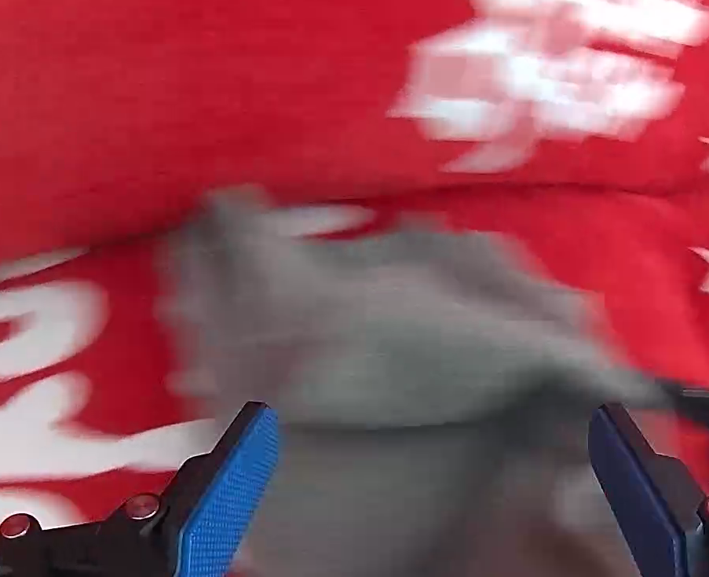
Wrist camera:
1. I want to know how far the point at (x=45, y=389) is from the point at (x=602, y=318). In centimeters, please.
37.1 cm.
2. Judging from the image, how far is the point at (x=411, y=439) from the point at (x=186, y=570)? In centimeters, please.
16.8 cm.
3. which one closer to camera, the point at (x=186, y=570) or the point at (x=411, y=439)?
The point at (x=186, y=570).
